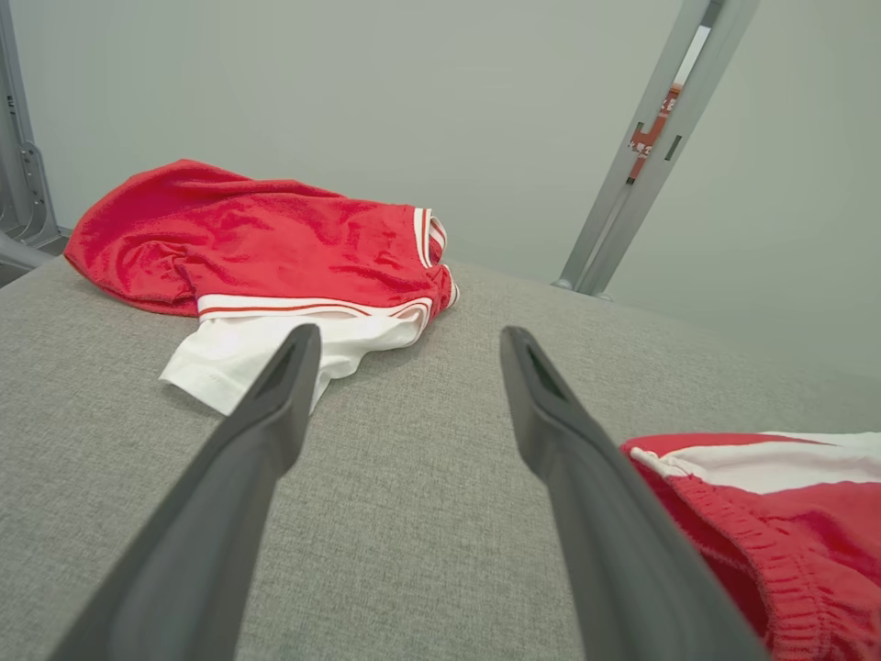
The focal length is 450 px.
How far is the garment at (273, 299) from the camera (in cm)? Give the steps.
Physical span ≈ 24.4 cm
Edges: (68, 260), (423, 329)
Span in pixels = √((423 - 68)² + (329 - 260)²) = 362 px
Distance = focal length × physical span / span in pixels = 450 × 24.4 / 362 = 30.3 cm
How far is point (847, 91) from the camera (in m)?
0.542
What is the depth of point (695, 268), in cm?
70.1
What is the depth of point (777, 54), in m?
0.540
